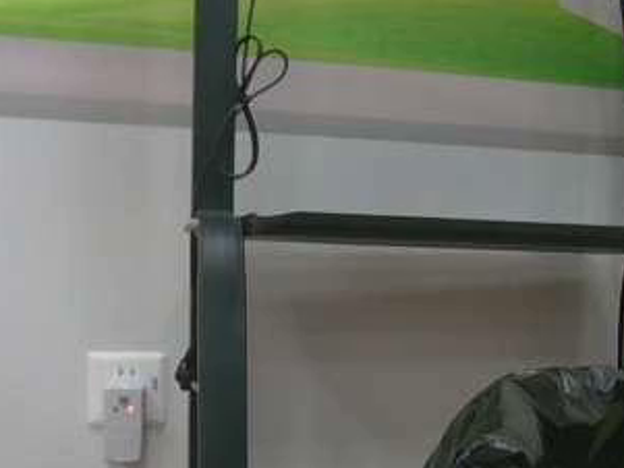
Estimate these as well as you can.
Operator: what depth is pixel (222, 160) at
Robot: Around 82.0 cm
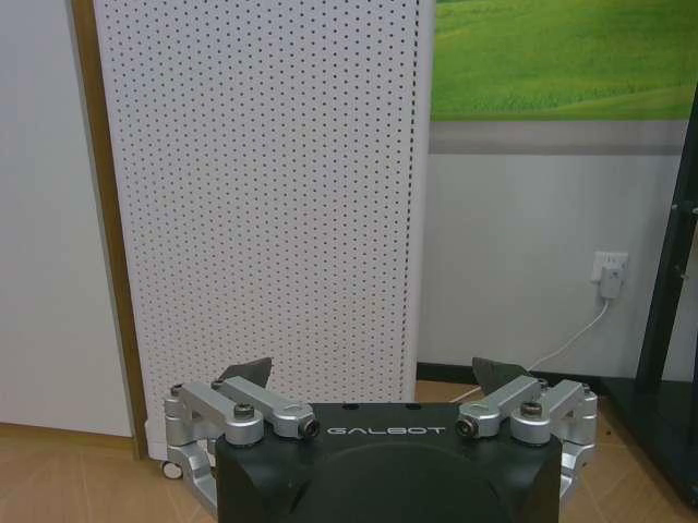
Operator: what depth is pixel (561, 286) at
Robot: Around 119.8 cm
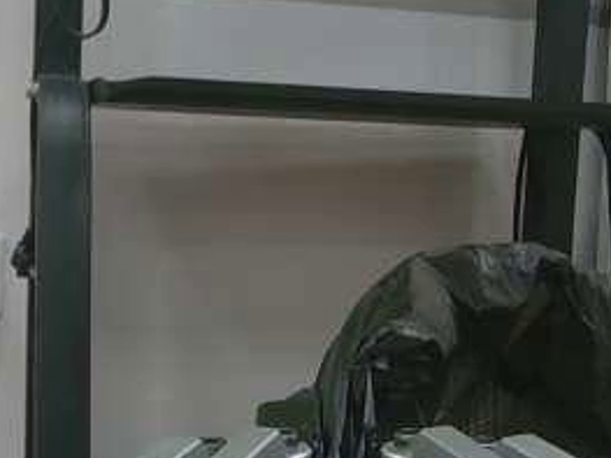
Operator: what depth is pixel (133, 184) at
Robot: Around 95.7 cm
